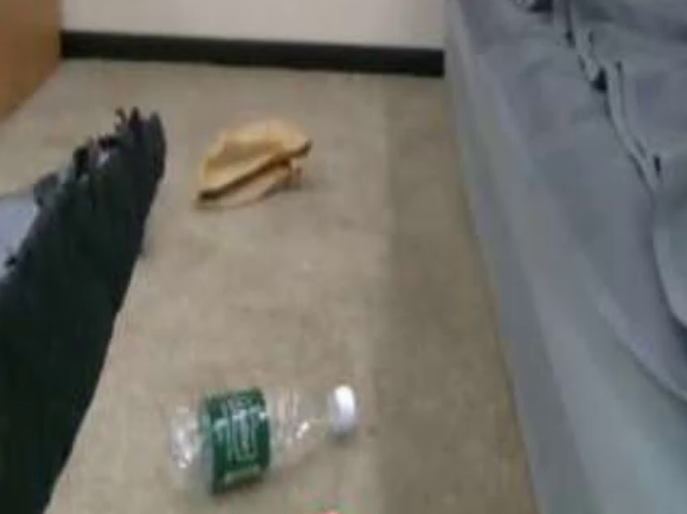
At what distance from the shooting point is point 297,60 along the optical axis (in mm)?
1741

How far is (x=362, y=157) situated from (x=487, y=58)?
0.653m

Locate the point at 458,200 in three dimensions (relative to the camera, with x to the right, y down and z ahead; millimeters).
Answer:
(192, -70, 1284)

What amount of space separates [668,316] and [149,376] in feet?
2.159

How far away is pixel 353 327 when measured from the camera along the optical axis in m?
1.005

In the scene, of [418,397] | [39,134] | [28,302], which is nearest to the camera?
[28,302]

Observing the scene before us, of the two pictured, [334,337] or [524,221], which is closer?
[524,221]

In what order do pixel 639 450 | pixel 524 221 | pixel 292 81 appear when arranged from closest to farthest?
pixel 639 450 < pixel 524 221 < pixel 292 81

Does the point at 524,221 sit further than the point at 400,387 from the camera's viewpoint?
No

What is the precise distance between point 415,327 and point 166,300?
316mm

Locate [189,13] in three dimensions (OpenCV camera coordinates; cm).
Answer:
(-33.1, -39.9, 172.0)

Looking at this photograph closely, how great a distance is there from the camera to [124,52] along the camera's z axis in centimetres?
174.4

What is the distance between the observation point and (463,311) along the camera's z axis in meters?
1.039

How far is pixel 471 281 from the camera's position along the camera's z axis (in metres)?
1.095

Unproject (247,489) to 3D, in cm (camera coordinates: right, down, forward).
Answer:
(-8.9, 16.5, 78.8)

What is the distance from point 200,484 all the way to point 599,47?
0.488 m

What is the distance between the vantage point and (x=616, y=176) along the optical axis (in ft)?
1.628

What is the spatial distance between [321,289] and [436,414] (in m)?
0.249

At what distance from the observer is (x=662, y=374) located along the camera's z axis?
0.348 m

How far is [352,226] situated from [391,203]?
9.3 cm

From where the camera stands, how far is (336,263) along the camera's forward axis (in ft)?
3.674

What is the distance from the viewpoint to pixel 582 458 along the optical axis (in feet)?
1.471
